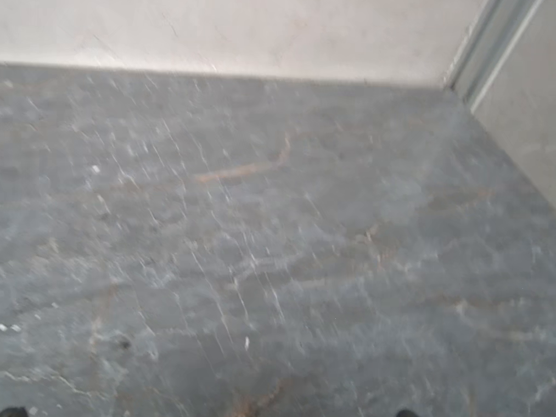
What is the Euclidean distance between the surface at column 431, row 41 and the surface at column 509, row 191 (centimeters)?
20.2cm

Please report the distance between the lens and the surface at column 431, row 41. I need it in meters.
0.460m

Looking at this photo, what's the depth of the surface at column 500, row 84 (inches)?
17.8in

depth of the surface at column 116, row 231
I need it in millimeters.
236mm

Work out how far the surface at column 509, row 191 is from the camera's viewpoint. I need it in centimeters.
34.7cm

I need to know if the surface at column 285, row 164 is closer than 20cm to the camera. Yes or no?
no

